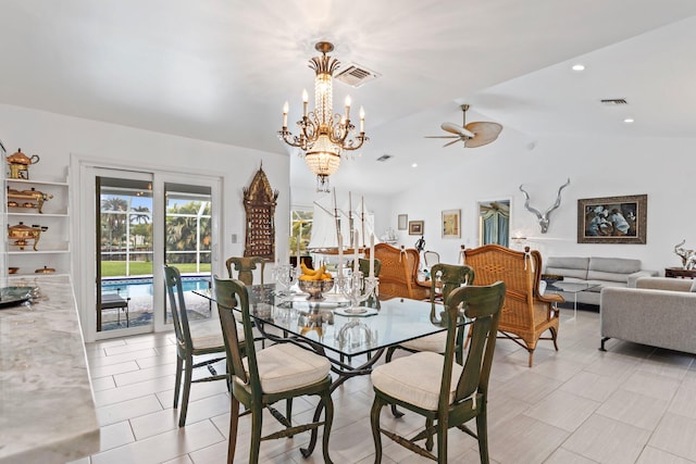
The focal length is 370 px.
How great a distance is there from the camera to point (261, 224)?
4.84m

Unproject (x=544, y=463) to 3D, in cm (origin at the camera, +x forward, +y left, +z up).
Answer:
(191, -103, -121)

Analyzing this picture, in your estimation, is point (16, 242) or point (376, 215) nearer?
point (16, 242)

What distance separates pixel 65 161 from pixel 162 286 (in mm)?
1599

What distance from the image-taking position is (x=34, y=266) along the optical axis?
341 centimetres

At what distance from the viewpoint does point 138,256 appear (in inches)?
164

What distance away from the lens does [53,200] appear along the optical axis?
11.5 feet

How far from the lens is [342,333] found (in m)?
1.87

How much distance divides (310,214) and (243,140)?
517 cm

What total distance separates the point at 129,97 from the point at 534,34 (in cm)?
336

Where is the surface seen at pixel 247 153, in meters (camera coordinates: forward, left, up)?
(4.77, 1.31, 1.02)

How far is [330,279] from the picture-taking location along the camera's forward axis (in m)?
2.55

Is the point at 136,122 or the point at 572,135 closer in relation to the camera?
the point at 136,122

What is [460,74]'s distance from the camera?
9.99 feet

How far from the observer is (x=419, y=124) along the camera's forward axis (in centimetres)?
641

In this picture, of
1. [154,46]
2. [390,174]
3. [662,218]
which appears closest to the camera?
[154,46]

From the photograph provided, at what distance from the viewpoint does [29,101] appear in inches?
130

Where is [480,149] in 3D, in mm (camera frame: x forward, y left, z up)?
(8195, -2966, 1855)

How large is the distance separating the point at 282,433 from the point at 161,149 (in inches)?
140

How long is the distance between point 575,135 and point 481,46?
17.6ft

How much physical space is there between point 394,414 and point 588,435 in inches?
45.6

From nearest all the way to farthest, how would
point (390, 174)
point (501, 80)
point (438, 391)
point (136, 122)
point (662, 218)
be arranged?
point (438, 391)
point (501, 80)
point (136, 122)
point (662, 218)
point (390, 174)
